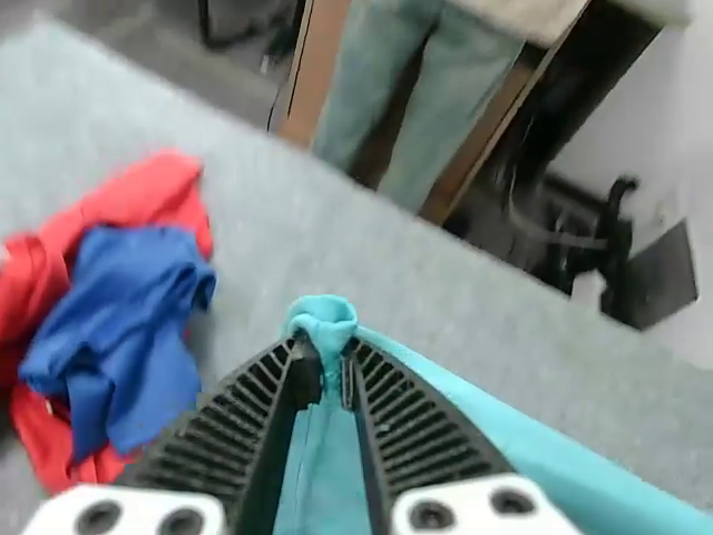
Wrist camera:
| camera depth of the blue shirt at pixel (110, 334) | 37.4 cm |
| the red shirt at pixel (121, 211) depth | 48.0 cm |
| straight-line distance the blue shirt at pixel (110, 334) to the red shirt at pixel (121, 211) | 15.2 cm |
| closer: the point at (518, 37) or the point at (165, 30) | The point at (518, 37) |
| Euclidean the point at (627, 392)–the point at (165, 30) | 182.8 cm |
| nearest to cam (the point at (241, 315)|the point at (499, 249)) | The point at (241, 315) |
